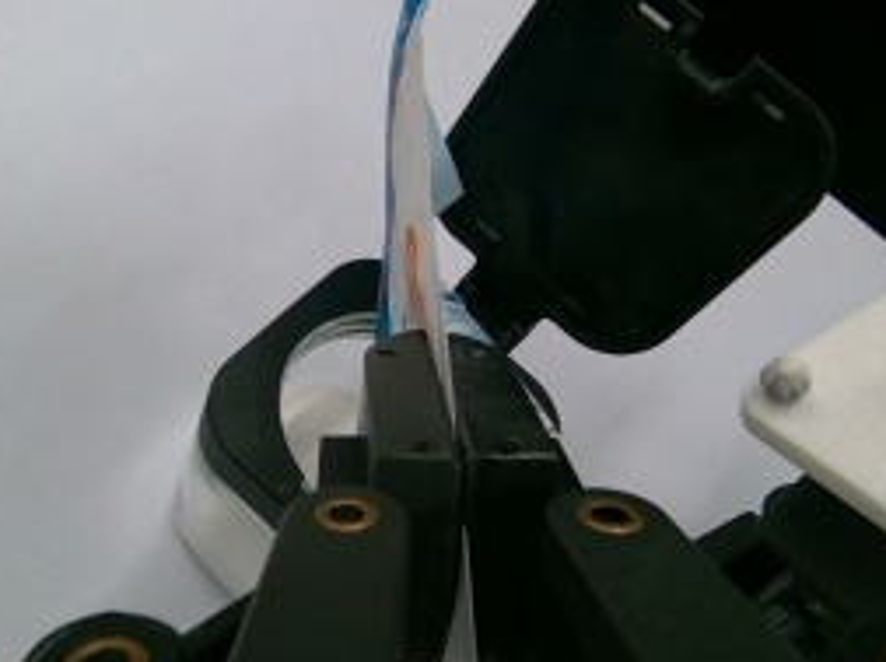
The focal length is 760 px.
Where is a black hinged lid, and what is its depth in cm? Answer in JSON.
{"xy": [646, 166], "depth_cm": 16.8}
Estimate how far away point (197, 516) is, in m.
0.199
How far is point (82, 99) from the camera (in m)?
0.298
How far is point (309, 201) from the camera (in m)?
0.310
